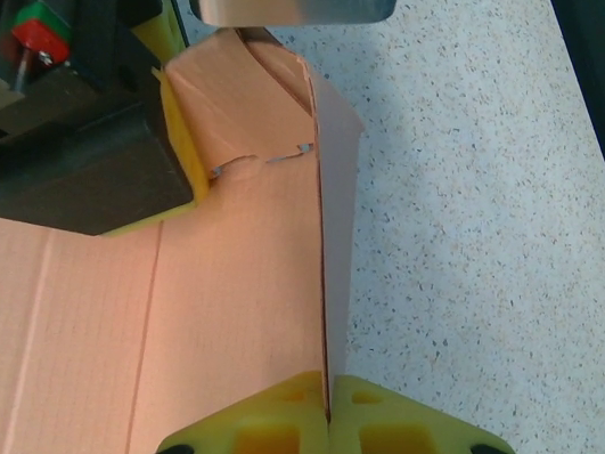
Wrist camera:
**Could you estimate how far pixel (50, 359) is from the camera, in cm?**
15.1

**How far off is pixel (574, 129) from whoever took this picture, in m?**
0.370

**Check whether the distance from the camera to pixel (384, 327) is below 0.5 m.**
Yes.

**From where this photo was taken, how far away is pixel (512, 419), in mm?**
283

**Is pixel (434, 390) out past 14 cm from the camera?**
Yes.

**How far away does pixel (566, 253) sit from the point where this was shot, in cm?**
33.8

